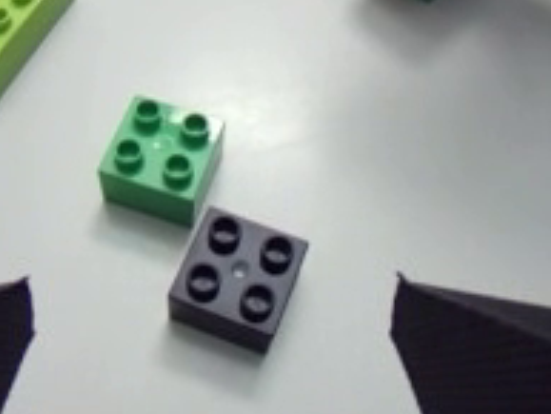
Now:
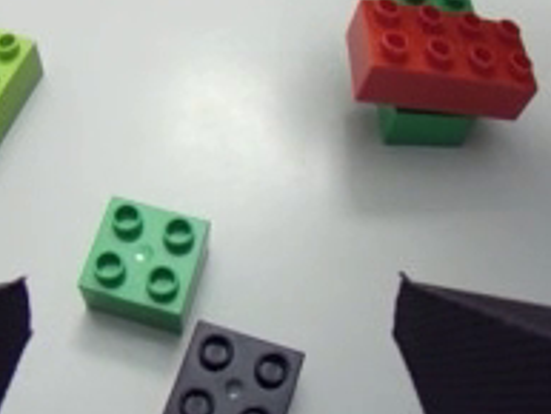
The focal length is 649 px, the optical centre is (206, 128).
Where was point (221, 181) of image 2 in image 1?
[238, 94]
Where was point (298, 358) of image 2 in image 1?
[302, 246]
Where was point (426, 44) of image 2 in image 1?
moved
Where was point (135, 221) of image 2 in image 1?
[155, 115]
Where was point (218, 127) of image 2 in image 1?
[236, 50]
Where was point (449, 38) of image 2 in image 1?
moved
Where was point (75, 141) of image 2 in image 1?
[102, 56]
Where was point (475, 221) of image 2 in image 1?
[474, 148]
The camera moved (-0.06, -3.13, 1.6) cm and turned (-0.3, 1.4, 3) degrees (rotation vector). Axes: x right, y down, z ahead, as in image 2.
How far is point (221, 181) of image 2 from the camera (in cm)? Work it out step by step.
Match in image 1: (238, 94)
Lens distortion: small
Without the rotation = (238, 94) rotated by (0.3, -1.4, -3) degrees = (220, 89)
Shift in y = 89 - 181 = -92 px
Pixels from centre = 89 - 128 = -39 px
Depth = (focal length * move down - pixels from centre * move ahead) / shift = (649 * (-3.13) - (-39) * 1.6) / (-92) = (-2031.37 - (-62.4)) / (-92) = -1968.97 / (-92) = 21.4 cm
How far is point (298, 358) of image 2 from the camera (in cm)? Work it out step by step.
Match in image 1: (302, 246)
Lens distortion: too large to triangulate
Estimated depth ≈ 16.8 cm
